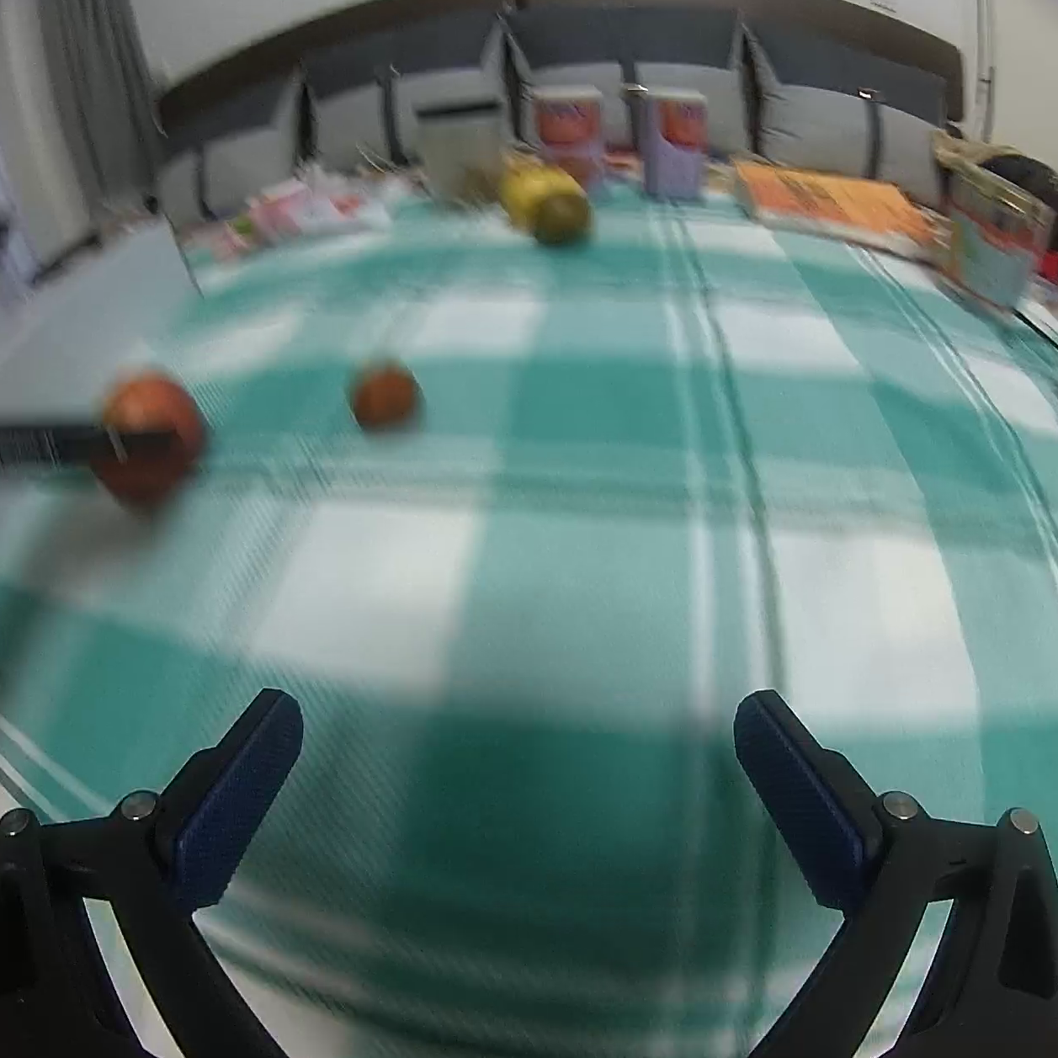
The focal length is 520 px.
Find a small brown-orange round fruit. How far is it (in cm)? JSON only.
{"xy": [382, 396], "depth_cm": 20.4}
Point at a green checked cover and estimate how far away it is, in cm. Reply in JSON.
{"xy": [705, 457], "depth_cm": 18.9}
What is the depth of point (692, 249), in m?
0.321
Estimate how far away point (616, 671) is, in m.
0.142
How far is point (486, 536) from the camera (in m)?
0.177
